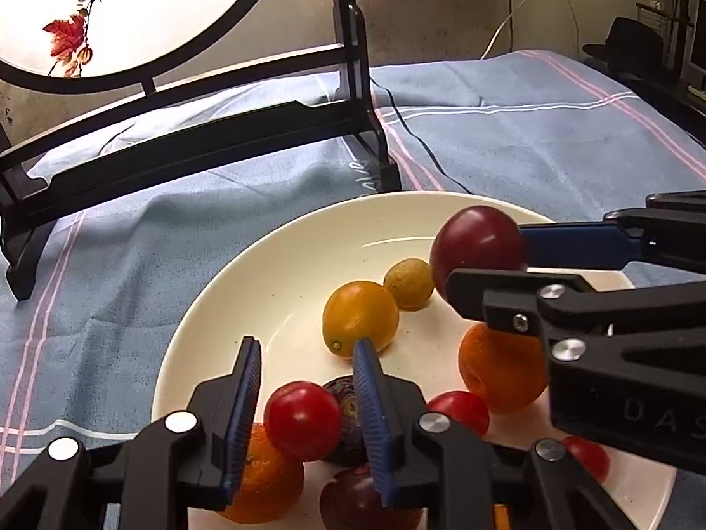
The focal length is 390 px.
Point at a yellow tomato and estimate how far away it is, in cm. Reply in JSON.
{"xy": [359, 318], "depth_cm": 17.6}
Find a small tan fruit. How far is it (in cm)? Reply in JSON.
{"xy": [409, 284], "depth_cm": 20.1}
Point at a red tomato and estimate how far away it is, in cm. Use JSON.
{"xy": [302, 420], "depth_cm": 12.6}
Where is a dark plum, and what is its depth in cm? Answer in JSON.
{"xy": [368, 509], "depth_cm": 10.9}
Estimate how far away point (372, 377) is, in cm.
9.9
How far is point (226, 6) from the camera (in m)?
0.251
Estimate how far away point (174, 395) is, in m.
0.165
